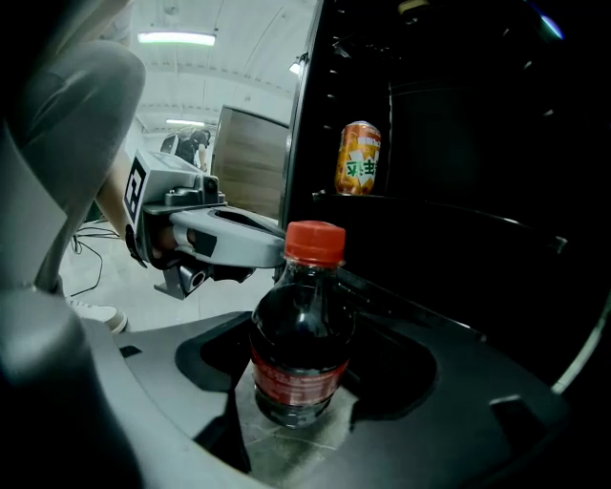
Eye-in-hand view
Point (241, 180) to point (221, 190), how far (m)? Format: JSON
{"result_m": 0.116}
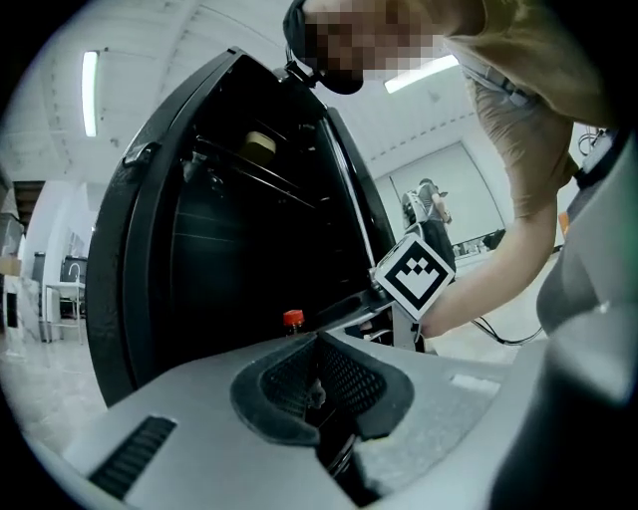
Point (373, 157) to point (383, 155), how far (m)? Format: JSON
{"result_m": 0.236}
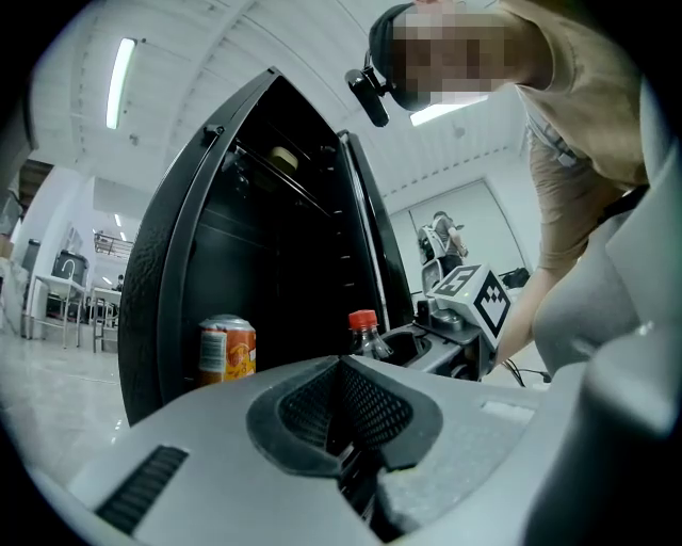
Point (401, 155) to point (437, 169), how far (m)? Format: JSON
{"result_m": 0.952}
